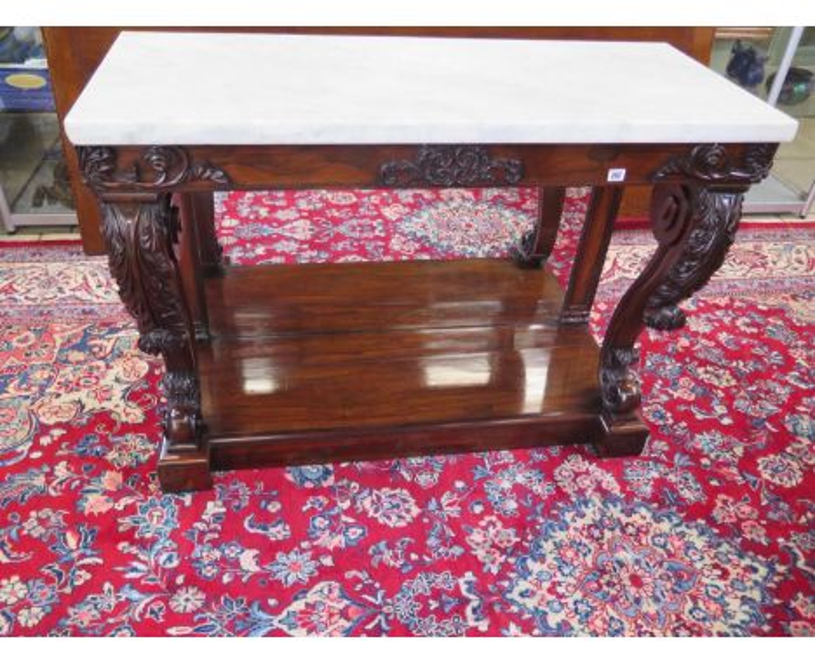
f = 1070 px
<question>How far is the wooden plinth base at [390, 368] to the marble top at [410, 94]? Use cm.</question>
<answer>72.6</answer>
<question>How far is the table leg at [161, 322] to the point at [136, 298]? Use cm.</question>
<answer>8.2</answer>
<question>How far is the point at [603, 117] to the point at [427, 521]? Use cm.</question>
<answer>90.9</answer>
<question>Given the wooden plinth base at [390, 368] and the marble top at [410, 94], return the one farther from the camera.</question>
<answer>wooden plinth base</answer>
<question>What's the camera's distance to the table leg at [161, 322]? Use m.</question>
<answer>2.079</answer>
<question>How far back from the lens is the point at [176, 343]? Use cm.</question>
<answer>212.4</answer>
